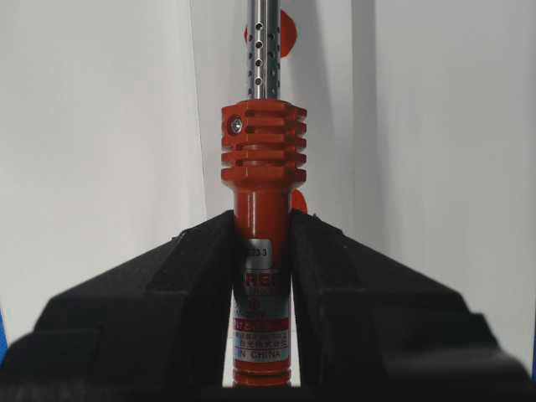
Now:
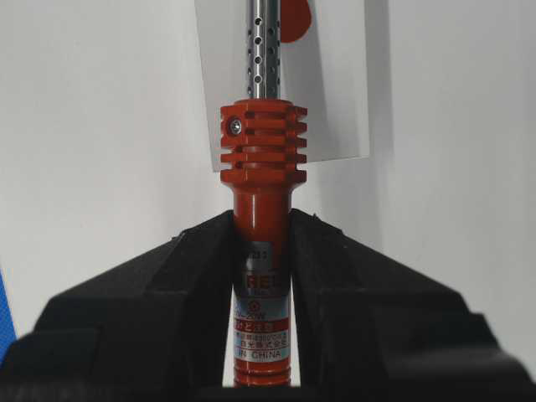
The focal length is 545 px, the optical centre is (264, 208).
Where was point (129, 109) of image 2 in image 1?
hidden
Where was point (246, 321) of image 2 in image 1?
moved
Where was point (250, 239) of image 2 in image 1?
moved
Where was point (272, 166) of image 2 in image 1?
moved
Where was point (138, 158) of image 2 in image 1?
hidden
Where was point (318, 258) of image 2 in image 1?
on the gripper
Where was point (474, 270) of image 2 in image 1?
out of view
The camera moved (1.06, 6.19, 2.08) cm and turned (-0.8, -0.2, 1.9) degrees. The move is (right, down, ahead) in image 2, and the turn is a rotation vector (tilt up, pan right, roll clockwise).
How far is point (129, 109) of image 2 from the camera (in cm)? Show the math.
Same point in image 1: hidden, so can't triangulate
Depth ≈ 21.2 cm
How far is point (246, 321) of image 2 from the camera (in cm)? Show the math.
Same point in image 1: it moved, so can't triangulate
Depth ≈ 14.9 cm
